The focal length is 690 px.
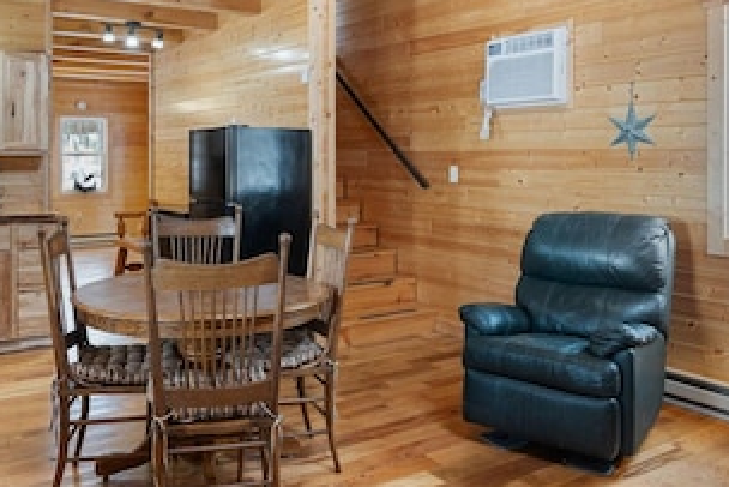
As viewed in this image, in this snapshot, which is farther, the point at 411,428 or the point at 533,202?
the point at 533,202

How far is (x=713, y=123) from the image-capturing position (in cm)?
361

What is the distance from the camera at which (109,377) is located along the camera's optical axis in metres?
2.62

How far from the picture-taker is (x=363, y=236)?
589 centimetres

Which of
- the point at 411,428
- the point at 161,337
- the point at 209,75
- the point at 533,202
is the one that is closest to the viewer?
the point at 161,337

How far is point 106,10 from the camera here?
6062mm

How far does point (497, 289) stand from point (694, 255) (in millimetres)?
1346

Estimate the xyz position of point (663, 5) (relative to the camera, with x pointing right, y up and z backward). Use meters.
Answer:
(1.63, 1.31, -3.76)

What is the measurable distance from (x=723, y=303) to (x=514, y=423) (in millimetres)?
1373

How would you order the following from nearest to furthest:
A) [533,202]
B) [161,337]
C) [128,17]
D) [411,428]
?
[161,337] < [411,428] < [533,202] < [128,17]

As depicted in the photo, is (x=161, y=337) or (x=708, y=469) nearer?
(x=161, y=337)

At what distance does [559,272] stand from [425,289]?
1.82 meters

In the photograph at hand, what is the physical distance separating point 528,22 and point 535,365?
240cm

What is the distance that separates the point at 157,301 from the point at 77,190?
8657mm

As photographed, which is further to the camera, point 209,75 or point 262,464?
point 209,75

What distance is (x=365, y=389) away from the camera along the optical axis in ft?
13.2

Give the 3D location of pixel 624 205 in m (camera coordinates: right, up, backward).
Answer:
(1.48, 0.24, -4.07)

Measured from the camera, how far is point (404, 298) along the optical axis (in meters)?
5.46

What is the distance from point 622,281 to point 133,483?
2415mm

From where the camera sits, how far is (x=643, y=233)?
3449 mm

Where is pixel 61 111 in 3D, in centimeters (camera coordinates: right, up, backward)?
(-467, 204, -1010)

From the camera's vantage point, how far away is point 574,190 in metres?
4.30

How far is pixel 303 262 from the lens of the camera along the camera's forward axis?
5191 mm
